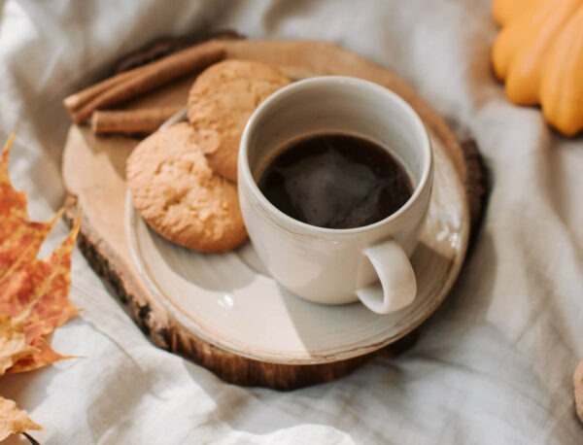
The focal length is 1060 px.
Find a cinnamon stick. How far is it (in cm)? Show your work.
Position in the image: (144, 78)
Edges: (70, 111), (223, 47)
Span in pixels = sqrt((223 - 70)^2 + (111 - 47)^2) = 166 px
Real span: about 9.2 cm
Depth = focal length * real span / span in pixels = 1060 * 9.2 / 166 = 58.7 cm
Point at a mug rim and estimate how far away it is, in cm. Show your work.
Position in the image: (318, 83)
Edges: (240, 147), (430, 151)
Span in pixels = sqrt((430 - 240)^2 + (151 - 147)^2) = 190 px
Real span: about 8.6 cm
Depth = focal length * real span / span in pixels = 1060 * 8.6 / 190 = 48.0 cm
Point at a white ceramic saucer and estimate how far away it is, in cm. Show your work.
Position in the image: (283, 315)
Edges: (163, 306), (461, 265)
Span in pixels = sqrt((461 - 163)^2 + (306 - 265)^2) = 301 px
Real span: about 14.0 cm
Depth = focal length * real span / span in pixels = 1060 * 14.0 / 301 = 49.3 cm
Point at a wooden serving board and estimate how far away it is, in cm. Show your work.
Position in the image: (112, 235)
Edges: (97, 270), (432, 110)
Span in pixels = sqrt((432 - 97)^2 + (270 - 110)^2) = 371 px
Real span: about 19.1 cm
Depth = focal length * real span / span in pixels = 1060 * 19.1 / 371 = 54.6 cm
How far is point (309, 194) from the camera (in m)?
0.486
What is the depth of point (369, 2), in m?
0.602
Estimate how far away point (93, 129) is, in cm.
56.3
